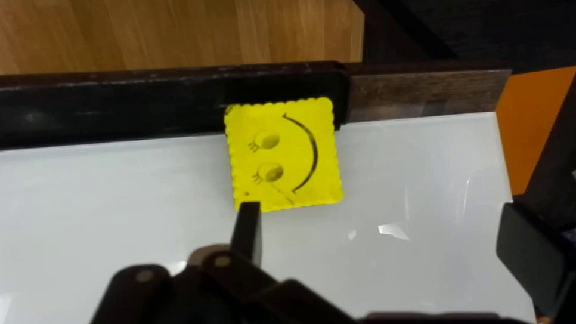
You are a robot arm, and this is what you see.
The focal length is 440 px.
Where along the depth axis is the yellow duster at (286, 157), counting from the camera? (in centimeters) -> Roughly 20.3 cm.
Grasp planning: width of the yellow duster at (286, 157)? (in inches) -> Around 2.0 in across.
